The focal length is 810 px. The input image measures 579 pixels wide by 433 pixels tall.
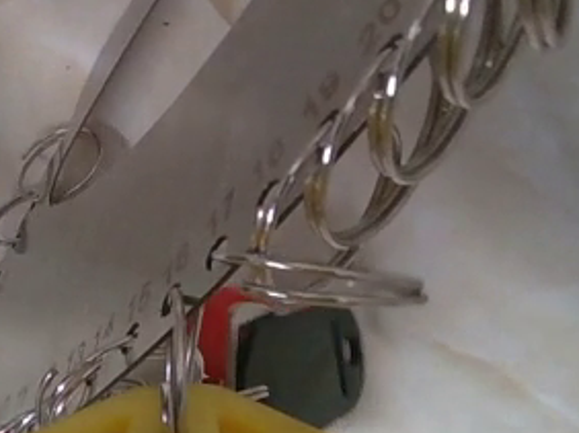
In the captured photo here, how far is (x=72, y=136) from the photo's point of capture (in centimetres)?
20.0

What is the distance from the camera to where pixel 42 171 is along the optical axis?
20.2 cm

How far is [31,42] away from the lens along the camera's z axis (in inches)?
7.94

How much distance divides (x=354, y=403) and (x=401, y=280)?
29mm

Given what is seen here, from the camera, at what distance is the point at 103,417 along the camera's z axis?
0.082 metres

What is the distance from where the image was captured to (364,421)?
0.613ft

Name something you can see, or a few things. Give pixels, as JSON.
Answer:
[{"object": "red tag", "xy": [218, 335]}]

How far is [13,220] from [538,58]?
13.2cm

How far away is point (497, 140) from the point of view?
0.179 meters

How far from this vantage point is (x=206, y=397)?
0.088 meters

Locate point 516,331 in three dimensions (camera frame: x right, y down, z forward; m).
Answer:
(0.046, 0.023, 0.179)

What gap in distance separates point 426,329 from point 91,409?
0.111 m

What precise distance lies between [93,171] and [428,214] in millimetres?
81

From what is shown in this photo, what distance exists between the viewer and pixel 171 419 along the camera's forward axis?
82mm

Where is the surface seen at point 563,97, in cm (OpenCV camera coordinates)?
(5.6, -2.5, 17.6)
